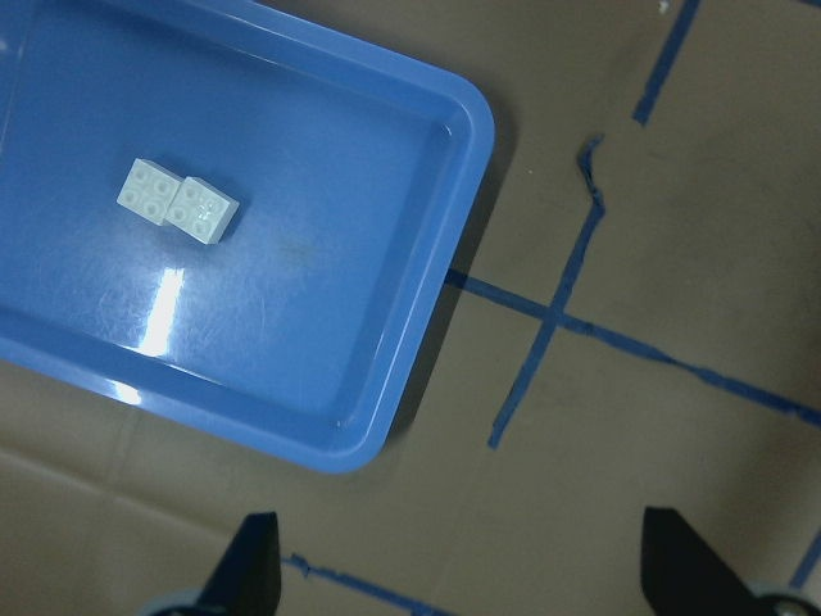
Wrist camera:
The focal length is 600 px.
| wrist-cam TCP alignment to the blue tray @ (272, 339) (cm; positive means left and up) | [11, 1] |
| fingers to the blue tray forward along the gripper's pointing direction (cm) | 26 |
